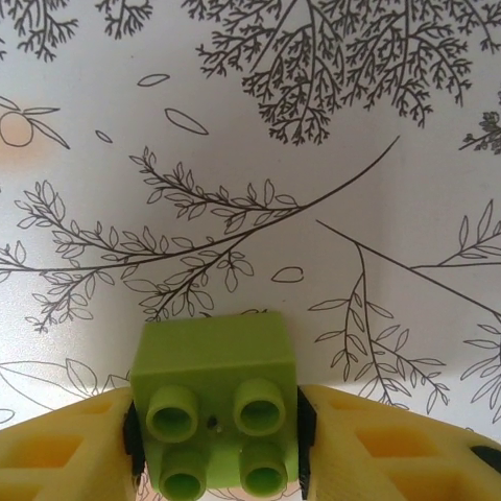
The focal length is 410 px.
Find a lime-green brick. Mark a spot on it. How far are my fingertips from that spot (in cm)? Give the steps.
Where the fingertips would meet: pixel (220, 405), depth: about 9.3 cm
Lime-green brick: pixel (198, 370), depth: about 7.8 cm
Ahead = object depth - fingertip depth = 7.8 - 9.3 = -1.5 cm
Right of the fingertips: about -0.4 cm
Down from the fingertips: about -1.3 cm
Straight-line distance = sqrt(ahead^2 + right^2 + down^2) = sqrt((-1.5)^2 + (-0.4)^2 + (-1.3)^2) = 2.0 cm
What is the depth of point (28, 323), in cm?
9.4
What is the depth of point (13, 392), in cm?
10.1
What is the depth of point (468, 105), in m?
0.08
